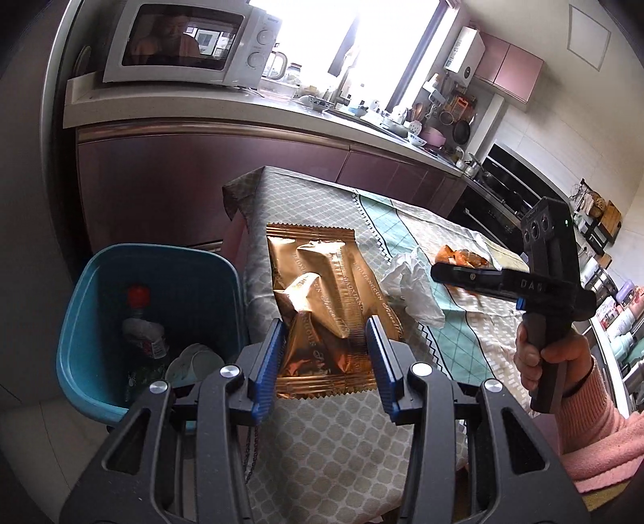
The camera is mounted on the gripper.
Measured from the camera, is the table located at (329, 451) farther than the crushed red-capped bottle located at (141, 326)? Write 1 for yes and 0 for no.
0
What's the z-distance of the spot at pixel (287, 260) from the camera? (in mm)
Roughly 148 mm.
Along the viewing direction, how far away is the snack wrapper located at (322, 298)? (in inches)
Roughly 5.3 in.
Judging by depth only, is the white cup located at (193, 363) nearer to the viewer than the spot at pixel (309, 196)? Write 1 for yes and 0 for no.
1
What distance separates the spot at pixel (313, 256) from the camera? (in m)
Roughly 0.153 m.
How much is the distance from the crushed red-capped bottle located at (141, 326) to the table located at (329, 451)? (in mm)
Roughly 297 mm.
